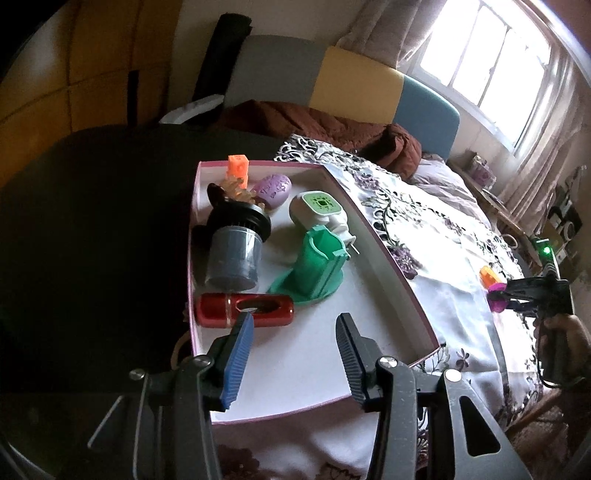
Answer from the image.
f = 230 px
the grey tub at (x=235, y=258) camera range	0.16 meters.
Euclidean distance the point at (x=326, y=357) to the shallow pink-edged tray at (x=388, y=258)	0.12 meters.
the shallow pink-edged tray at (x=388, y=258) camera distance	0.22 meters.
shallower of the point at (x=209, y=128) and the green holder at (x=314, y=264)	The green holder at (x=314, y=264).
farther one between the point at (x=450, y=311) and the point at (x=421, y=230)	The point at (x=421, y=230).
